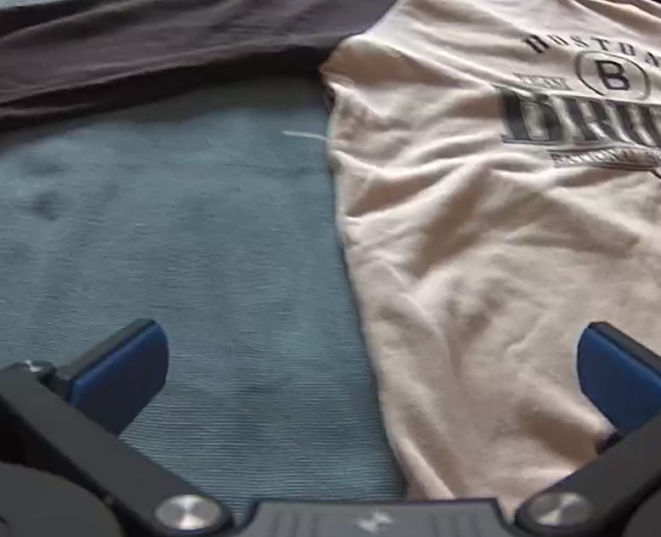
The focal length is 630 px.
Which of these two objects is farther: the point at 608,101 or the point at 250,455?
the point at 608,101

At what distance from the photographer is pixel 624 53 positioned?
0.457 meters

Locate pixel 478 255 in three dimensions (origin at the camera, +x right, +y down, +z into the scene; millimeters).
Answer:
(74, -6, 312)

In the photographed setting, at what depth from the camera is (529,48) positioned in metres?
0.443

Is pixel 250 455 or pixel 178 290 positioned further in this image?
pixel 178 290

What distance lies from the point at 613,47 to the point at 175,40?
1.136ft

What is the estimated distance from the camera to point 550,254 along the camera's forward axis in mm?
317

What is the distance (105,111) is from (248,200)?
0.113m

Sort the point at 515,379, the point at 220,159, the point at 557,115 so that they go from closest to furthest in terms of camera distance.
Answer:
the point at 515,379
the point at 220,159
the point at 557,115

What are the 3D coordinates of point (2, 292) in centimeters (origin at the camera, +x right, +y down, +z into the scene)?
(-15.7, 1.6, 27.5)

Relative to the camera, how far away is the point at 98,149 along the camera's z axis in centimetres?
33.7

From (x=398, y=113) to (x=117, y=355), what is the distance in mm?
286

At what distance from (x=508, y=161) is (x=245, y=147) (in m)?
0.151

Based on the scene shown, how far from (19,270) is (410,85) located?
0.260 metres

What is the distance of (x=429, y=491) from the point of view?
23.3 cm

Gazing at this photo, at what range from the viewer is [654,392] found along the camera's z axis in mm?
105

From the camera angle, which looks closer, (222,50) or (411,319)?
(411,319)

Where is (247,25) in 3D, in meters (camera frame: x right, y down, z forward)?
(-0.059, -0.165, 0.412)

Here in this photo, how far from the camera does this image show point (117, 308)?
0.278m

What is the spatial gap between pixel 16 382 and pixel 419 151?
29.4 cm

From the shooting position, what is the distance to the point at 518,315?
295mm

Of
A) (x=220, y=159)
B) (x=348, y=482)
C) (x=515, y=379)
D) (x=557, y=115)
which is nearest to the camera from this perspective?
(x=348, y=482)

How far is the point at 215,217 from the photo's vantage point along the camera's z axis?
316mm
